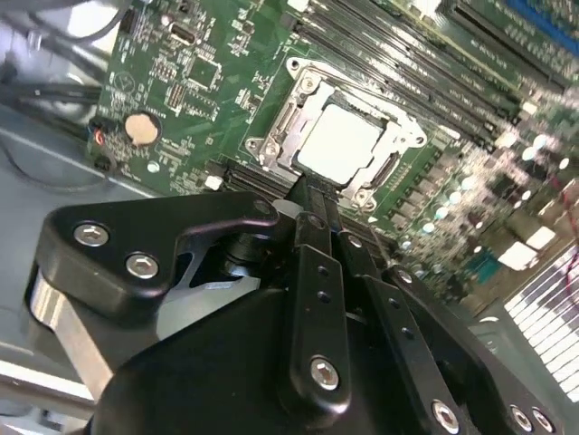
is point x=441, y=386 closer than 20 cm to the camera
[A] Yes [B] No
Answer:
A
distance from camera to point x=158, y=29?
[A] 41 cm [B] 20 cm [C] 5 cm [D] 10 cm
Answer:
B
Is it more than 20 cm from the camera to point x=25, y=129?
[A] No [B] Yes
Answer:
B
